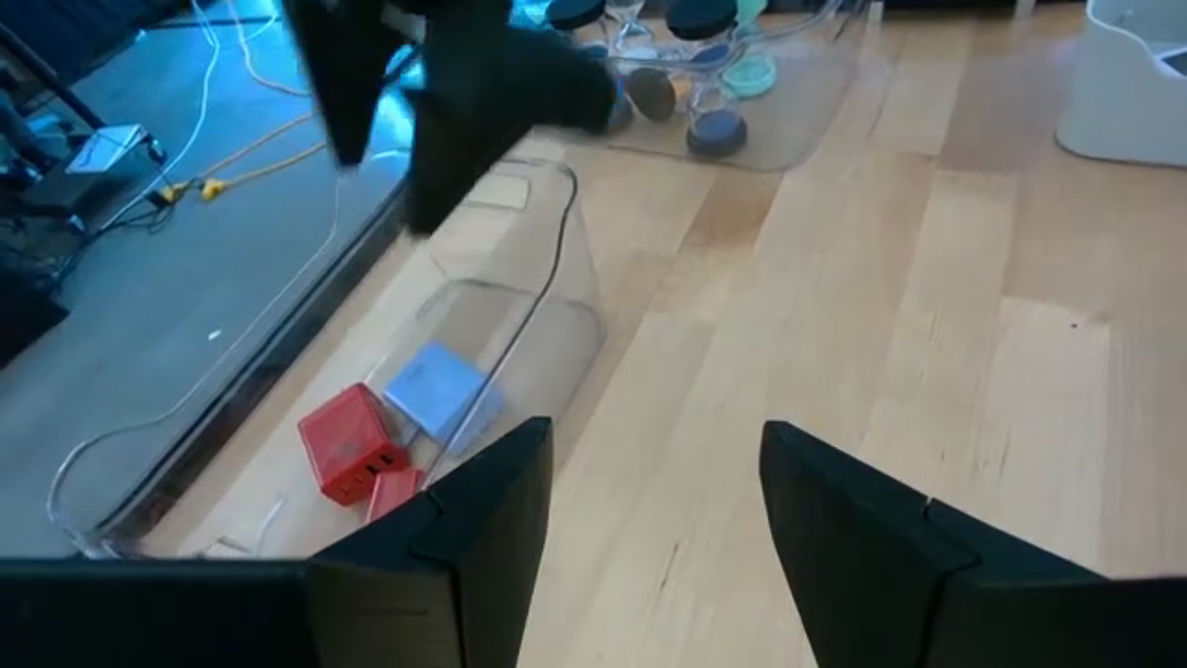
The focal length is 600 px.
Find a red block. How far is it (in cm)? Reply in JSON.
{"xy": [353, 451], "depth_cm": 34.1}
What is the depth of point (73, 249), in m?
2.630
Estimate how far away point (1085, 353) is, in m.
0.293
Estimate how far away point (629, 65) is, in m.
0.474
